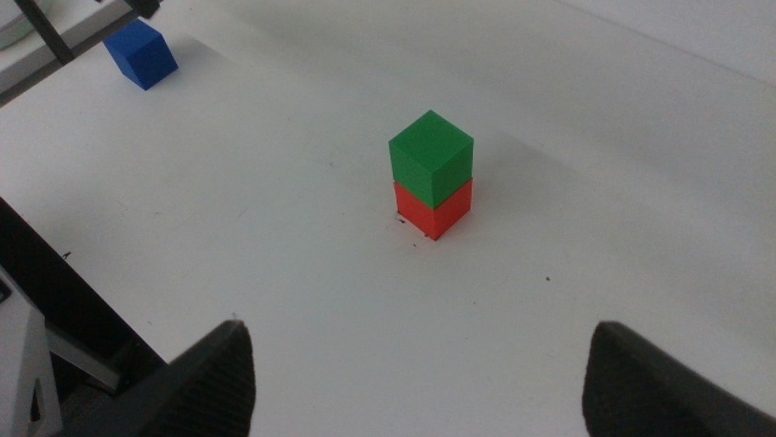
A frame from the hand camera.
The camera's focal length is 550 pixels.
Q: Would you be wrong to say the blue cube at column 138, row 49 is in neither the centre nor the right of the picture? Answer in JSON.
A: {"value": "no"}
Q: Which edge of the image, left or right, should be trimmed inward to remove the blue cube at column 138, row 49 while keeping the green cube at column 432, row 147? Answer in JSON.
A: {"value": "left"}
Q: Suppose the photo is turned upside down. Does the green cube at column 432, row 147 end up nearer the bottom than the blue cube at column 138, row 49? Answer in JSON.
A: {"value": "no"}
